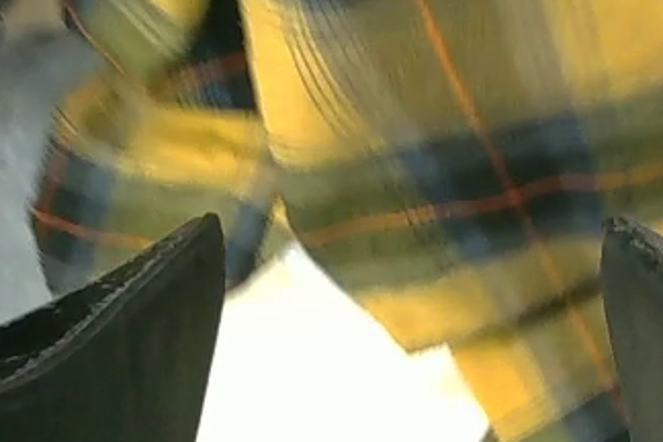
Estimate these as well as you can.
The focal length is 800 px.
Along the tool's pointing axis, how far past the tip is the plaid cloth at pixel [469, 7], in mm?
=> 51
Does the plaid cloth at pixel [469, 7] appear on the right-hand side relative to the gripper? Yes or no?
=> yes
